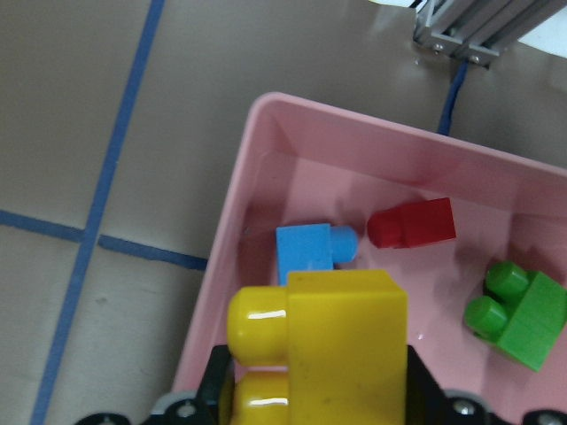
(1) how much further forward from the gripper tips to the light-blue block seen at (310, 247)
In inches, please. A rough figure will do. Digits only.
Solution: 5
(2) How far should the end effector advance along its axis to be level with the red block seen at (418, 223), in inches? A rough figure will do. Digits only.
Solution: 6
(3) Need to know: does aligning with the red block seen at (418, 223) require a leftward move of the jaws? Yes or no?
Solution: no
